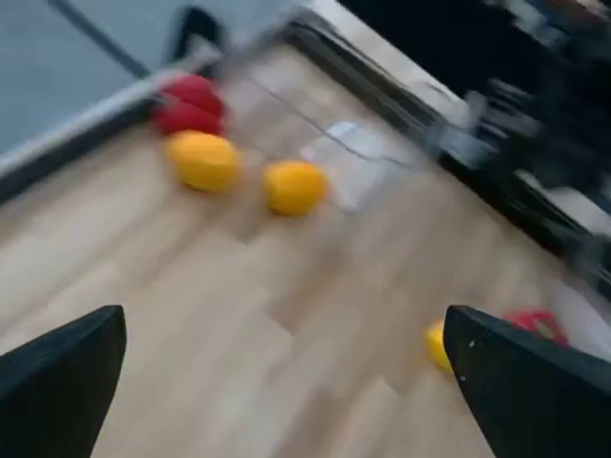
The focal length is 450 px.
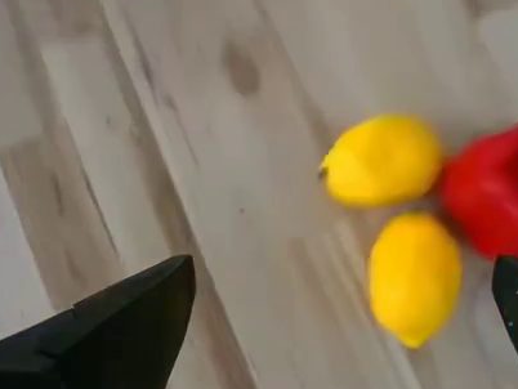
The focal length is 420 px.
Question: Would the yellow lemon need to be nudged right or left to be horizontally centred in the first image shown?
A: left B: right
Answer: B: right

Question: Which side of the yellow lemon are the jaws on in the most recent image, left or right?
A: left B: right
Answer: A: left

